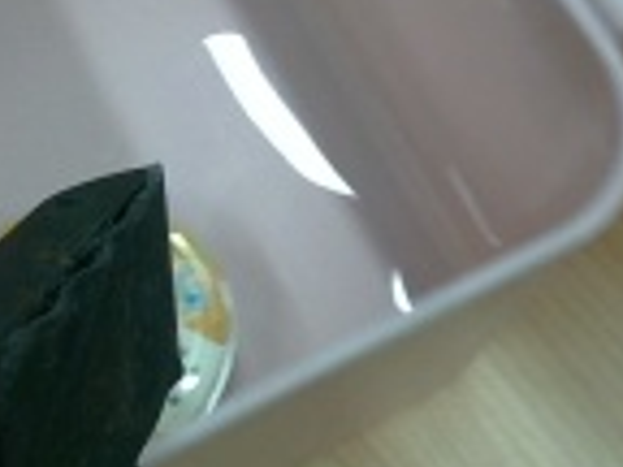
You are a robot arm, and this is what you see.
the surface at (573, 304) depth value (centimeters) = 26
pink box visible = 1
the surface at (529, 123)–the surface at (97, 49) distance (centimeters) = 16
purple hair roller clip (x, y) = not in frame
